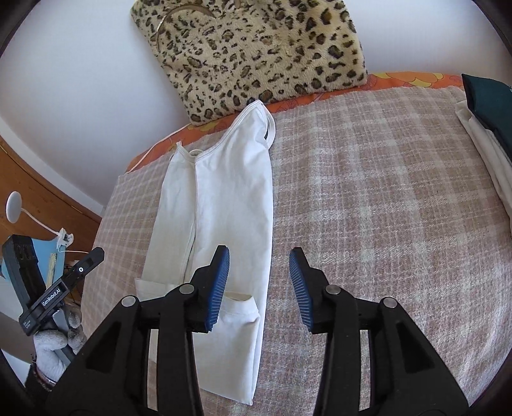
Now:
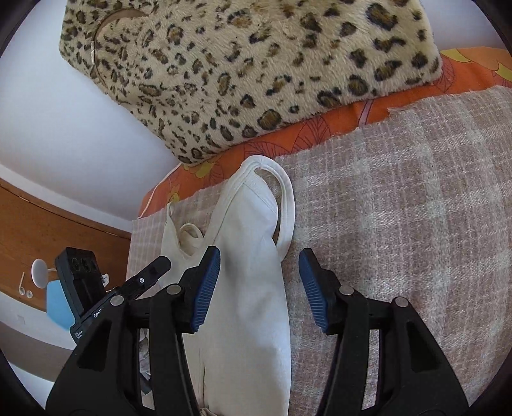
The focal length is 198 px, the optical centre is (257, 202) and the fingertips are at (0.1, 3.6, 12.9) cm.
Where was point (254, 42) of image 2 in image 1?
[269, 53]
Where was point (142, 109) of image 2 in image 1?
[179, 74]
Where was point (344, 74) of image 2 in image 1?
[310, 77]
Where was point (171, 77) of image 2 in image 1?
[214, 58]
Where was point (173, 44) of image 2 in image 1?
[224, 41]
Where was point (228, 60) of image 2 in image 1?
[252, 59]
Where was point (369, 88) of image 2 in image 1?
[322, 85]
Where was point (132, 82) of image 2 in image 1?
[183, 53]
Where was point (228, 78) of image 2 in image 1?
[249, 68]
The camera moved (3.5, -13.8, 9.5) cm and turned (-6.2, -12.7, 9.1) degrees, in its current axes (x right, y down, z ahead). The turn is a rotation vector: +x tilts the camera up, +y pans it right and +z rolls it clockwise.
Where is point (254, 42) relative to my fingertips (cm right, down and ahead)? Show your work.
In image 1: (269, 53)
Lens distortion: too large to triangulate
Depth ≈ 12.3 cm
Right of the camera ≈ -0.2 cm
Down from the camera ≈ -13.1 cm
Offset = (right, down, depth) - fingertips = (-0.2, -13.1, 12.3) - (0.1, 3.6, 12.9) = (-0.3, -16.7, -0.6) cm
If I closed now, would that point be between the fingertips? no
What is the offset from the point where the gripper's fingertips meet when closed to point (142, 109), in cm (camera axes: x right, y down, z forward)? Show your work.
In image 1: (179, 74)
Lens distortion: too large to triangulate
Depth ≈ 22.5 cm
Right of the camera ≈ -16.3 cm
Down from the camera ≈ -13.3 cm
Offset = (right, down, depth) - fingertips = (-16.3, -13.3, 22.5) - (0.1, 3.6, 12.9) = (-16.4, -16.9, 9.6) cm
If I closed now, would that point be between the fingertips? no
